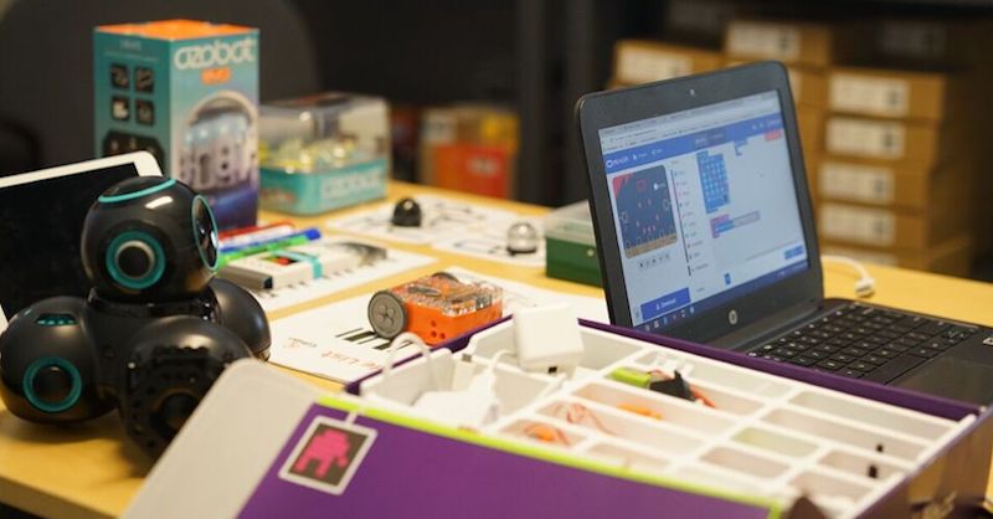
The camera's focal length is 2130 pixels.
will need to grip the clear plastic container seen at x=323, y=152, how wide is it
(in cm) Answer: 13.3
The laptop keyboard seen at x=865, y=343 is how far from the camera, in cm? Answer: 164.6
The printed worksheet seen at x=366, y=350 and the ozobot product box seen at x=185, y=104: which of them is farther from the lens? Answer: ozobot product box
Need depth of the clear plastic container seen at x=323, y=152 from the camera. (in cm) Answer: 207.5
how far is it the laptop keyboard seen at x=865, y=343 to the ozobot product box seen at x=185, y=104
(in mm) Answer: 624
